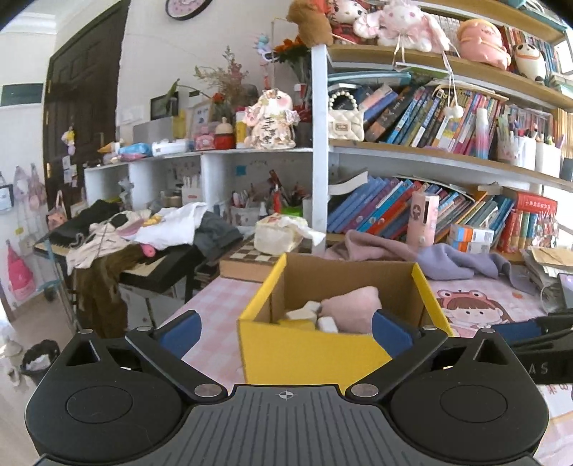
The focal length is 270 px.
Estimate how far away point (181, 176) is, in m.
1.160
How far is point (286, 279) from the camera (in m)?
0.479
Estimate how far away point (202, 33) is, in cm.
87.8
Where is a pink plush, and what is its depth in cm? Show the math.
Location: (353, 309)
Edges: (332, 317), (381, 306)
Size in pixels = √((381 − 332)² + (317 − 306)²) = 50 px
Physical size ≈ 7.7 cm
Depth = focal length × physical size / size in pixels = 270 × 7.7 / 50 = 41.6 cm
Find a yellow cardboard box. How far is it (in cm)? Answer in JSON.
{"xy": [279, 355], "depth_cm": 27.9}
